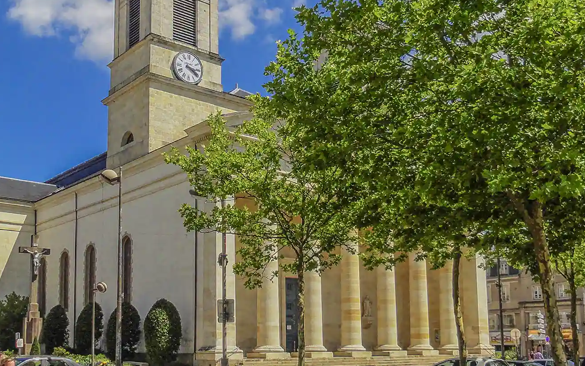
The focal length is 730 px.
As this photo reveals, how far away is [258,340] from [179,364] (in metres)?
4.27

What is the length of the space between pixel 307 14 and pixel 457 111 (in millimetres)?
4402

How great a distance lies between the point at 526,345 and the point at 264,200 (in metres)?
59.0

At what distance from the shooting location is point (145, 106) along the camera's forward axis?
44268 millimetres

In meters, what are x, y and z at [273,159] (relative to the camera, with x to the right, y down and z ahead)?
(-0.54, -0.66, 20.67)

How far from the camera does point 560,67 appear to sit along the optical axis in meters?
12.3

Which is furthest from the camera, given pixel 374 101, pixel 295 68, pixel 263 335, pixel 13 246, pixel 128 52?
pixel 13 246

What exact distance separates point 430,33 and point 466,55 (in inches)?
32.6

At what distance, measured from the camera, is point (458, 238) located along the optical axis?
17571 mm

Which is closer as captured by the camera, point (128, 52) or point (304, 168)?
point (304, 168)

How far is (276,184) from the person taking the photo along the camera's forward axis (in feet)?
67.2

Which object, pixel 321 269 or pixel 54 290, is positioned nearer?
pixel 321 269

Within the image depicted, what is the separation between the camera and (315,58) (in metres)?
16.9

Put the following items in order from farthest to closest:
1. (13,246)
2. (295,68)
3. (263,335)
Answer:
(13,246)
(263,335)
(295,68)

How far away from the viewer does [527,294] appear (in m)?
76.2

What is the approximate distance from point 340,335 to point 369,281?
12.9 ft

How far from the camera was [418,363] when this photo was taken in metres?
42.7

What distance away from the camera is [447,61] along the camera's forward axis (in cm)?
1364

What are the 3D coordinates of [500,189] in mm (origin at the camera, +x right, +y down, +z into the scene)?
(3396, 95, 12159)

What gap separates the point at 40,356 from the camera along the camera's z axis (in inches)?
858

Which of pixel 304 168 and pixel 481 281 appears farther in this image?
pixel 481 281

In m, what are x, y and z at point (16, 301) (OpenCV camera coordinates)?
(-19.80, 8.49, 51.99)

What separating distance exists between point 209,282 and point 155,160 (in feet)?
29.8
